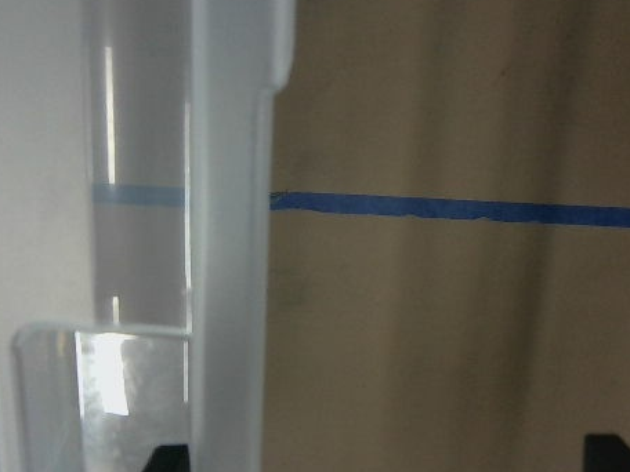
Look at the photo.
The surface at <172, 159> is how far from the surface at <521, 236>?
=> My estimate is 18 cm.
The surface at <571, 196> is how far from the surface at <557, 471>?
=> My estimate is 16 cm.
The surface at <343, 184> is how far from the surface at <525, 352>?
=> My estimate is 13 cm.
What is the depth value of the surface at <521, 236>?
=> That's 31 cm.
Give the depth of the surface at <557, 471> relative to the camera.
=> I'd say 36 cm.
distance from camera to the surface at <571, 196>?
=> That's 31 cm.
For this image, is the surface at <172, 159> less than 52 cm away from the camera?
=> yes
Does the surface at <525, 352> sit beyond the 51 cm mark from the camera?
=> no
